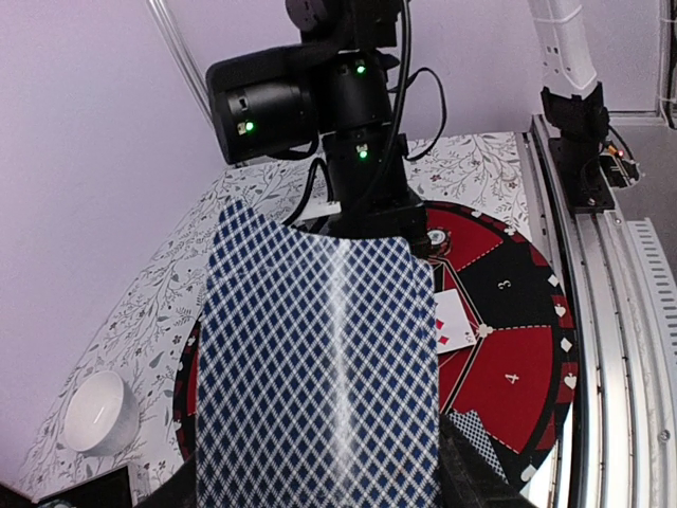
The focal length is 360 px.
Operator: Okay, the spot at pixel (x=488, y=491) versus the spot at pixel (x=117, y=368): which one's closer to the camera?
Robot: spot at pixel (x=488, y=491)
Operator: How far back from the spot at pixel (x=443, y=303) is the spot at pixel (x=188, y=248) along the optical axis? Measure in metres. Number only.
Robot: 0.29
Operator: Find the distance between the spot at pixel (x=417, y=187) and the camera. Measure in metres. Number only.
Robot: 0.56
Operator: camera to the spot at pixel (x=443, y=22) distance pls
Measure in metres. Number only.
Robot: 0.56
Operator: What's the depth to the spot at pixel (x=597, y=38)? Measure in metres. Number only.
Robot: 0.47
